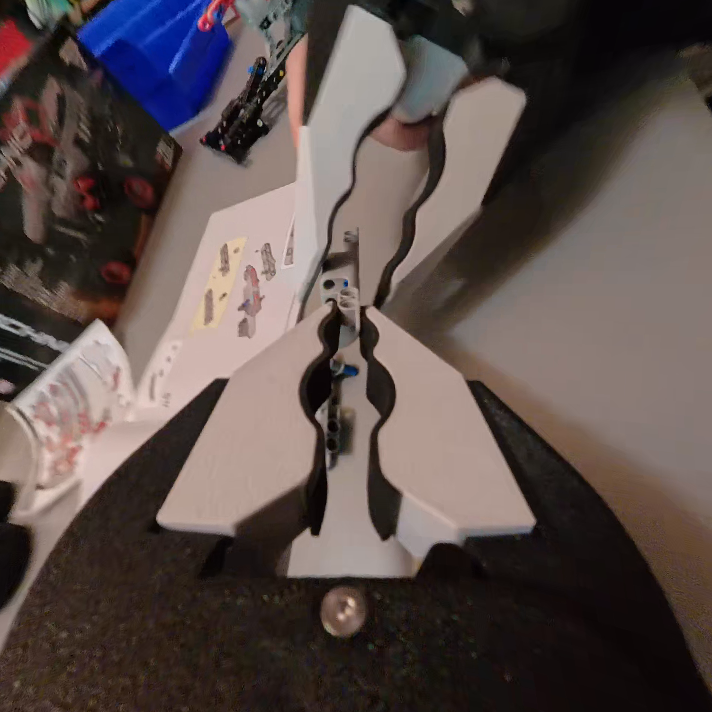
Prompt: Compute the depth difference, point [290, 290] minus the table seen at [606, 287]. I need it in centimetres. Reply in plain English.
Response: I'd say 8.7 cm.

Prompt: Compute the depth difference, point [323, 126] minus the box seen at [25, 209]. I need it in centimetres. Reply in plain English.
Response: I'd say -15.4 cm.

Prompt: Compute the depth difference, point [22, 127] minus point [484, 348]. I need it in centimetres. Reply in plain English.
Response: I'd say 12.0 cm.

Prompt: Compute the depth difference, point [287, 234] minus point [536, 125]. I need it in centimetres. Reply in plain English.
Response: I'd say 13.4 cm.

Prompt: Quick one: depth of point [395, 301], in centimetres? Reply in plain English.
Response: About 15.9 cm.

